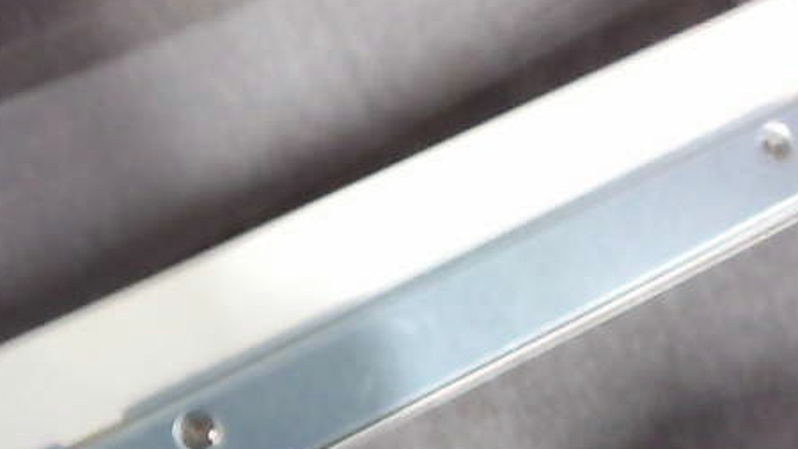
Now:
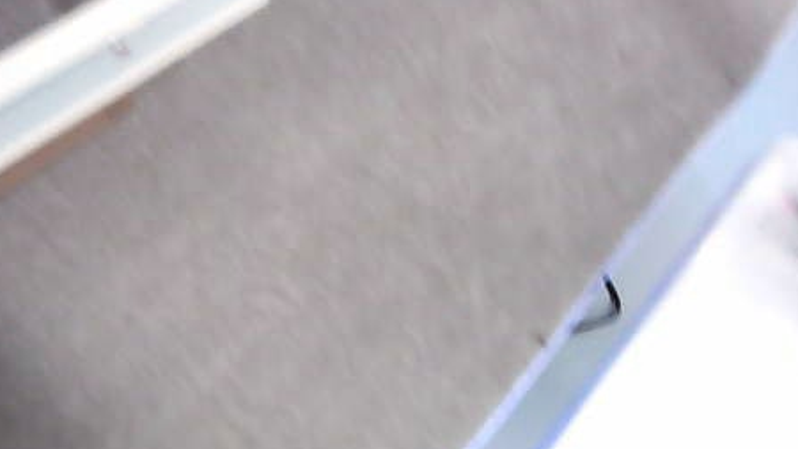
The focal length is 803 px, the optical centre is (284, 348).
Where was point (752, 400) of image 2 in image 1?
out of view
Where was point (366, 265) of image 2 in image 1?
out of view
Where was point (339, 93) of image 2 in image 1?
out of view
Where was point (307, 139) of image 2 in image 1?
out of view
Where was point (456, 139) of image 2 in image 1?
out of view
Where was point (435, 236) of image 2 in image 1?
out of view
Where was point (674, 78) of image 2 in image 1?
out of view
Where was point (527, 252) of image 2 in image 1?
out of view
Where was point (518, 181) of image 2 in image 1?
out of view
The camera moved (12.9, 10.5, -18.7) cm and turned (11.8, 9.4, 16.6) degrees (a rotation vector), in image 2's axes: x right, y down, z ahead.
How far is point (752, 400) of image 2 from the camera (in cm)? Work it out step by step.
In image 1: out of view, so can't triangulate
Depth ~ 44.6 cm
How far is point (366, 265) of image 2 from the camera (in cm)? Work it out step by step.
In image 1: out of view, so can't triangulate
Depth ~ 41.1 cm
